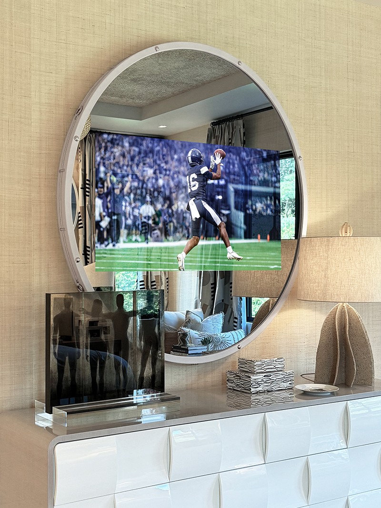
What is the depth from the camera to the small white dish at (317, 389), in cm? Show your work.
Opposite edges: (295, 388), (339, 388)
Real size parallel to the image plane ≈ 13.3 cm
Size in the image = 339 - 295 = 44 px
Focal length ≈ 600 px
Distance from the camera = focal length × real size / size in the image = 600 × 13.3 / 44 = 181.4 cm
